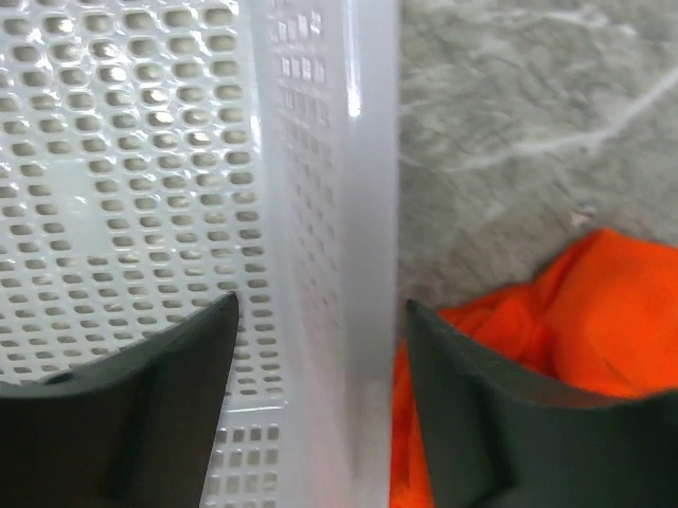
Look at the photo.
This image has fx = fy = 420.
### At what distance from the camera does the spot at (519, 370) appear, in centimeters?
~8 cm

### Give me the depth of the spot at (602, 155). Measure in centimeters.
~20 cm

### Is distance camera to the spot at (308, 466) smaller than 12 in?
yes

